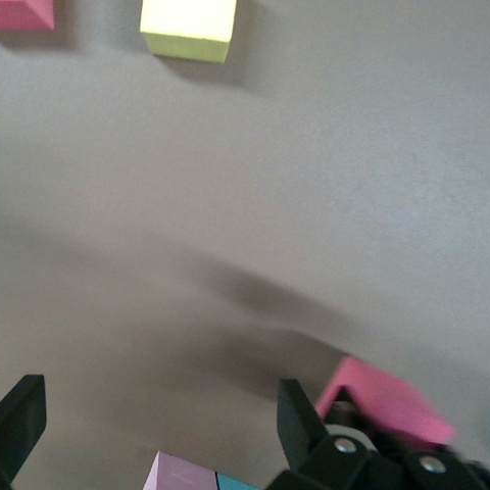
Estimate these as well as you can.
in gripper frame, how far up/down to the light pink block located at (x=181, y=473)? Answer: 0.174 m down
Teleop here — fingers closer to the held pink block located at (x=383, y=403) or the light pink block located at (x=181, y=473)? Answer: the held pink block
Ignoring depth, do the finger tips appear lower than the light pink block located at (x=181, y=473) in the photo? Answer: no
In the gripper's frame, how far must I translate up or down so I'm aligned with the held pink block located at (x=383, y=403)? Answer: 0.031 m down
